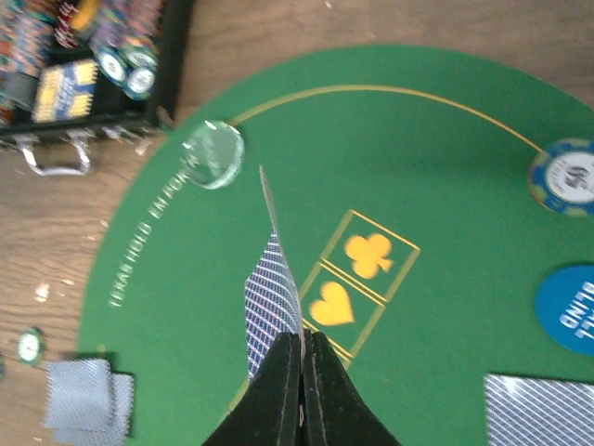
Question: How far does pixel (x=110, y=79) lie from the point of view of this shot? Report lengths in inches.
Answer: It's 15.0 in away.

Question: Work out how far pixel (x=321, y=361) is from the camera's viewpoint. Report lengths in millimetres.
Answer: Looks like 75 mm.

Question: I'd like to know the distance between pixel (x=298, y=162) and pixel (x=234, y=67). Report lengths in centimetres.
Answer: Straight line: 12.4 cm.

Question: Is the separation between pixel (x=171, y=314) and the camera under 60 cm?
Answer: Yes.

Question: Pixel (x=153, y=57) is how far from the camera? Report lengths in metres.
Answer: About 0.352 m from the camera.

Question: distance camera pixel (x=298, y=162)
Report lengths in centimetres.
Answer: Approximately 29.2 cm.

